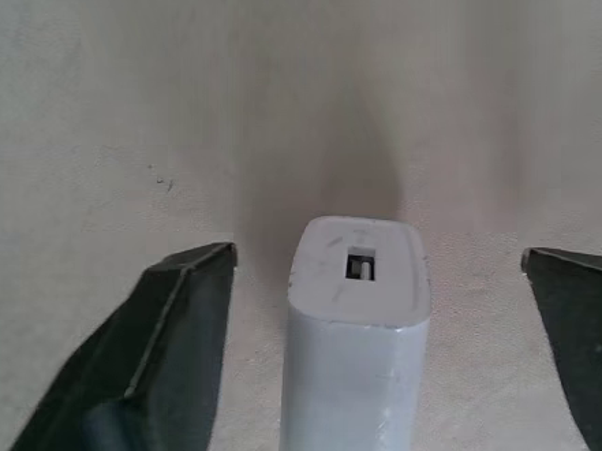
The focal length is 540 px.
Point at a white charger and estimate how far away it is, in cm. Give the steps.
Position in the image: (359, 289)
Opposite edges: (284, 365), (420, 373)
Size in pixels = √((420 − 284)² + (373 − 365)²) = 136 px
Real size ≈ 2.2 cm
Depth = focal length × real size / size in pixels = 540 × 2.2 / 136 = 8.7 cm
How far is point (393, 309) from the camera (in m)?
0.084
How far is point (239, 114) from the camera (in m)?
0.117
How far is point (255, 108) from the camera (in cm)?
11.6
